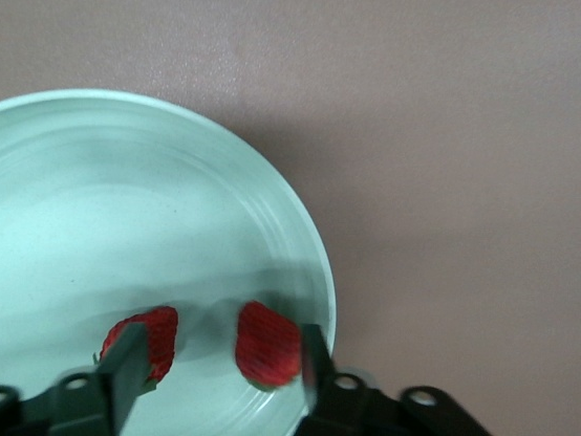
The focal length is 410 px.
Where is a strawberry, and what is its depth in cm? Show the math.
Pixel: (267, 339)
Opposite edges: (267, 308), (267, 390)
Span in pixels = 390 - 308 = 82 px
Actual span ≈ 3.4 cm
Distance from the camera = focal length · actual span / span in pixels = 410 · 3.4 / 82 = 17.0 cm
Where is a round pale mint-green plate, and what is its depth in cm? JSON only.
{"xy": [71, 211], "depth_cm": 17.8}
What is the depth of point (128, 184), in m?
0.178
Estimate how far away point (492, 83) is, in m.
0.197
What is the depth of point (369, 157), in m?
0.197
